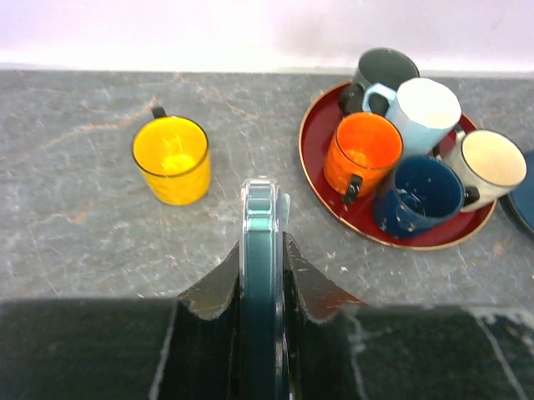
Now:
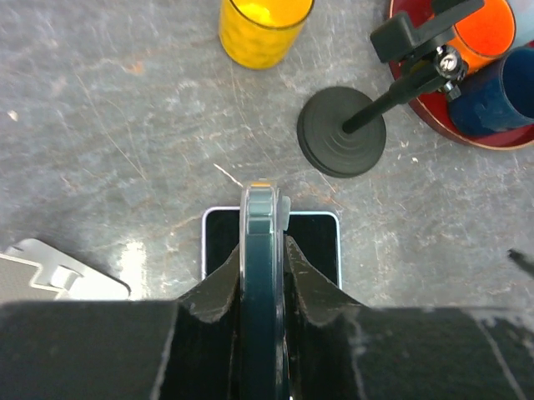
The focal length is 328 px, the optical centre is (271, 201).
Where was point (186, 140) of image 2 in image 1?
[114, 274]
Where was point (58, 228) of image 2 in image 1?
out of view
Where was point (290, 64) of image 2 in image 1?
[214, 197]
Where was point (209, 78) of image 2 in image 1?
[139, 218]
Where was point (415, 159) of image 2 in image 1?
[344, 268]
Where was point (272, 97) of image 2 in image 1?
[196, 227]
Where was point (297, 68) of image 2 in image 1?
[220, 199]
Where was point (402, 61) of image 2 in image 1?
hidden
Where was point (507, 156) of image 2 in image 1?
[450, 253]
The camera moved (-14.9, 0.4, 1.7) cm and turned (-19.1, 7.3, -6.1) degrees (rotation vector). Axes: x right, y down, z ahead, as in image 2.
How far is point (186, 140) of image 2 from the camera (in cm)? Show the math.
Same point in image 1: (114, 274)
Lens distortion: small
Without the rotation = (114, 274) rotated by (19.1, -7.3, 6.1) degrees = (59, 144)
Shift in x = 59 − 186 = -127 px
Pixels from centre = 59 − 271 = -212 px
Depth = (focal length × move right − pixels from centre × move ahead) / shift = (328 × (-14.9) − (-212) × 1.7) / (-127) = (-4887.2 − (-360.4)) / (-127) = -4526.8 / (-127) = 35.6 cm
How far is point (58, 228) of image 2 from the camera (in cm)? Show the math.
Same point in image 1: out of view, so can't triangulate
Depth by eye ≈ 31.6 cm
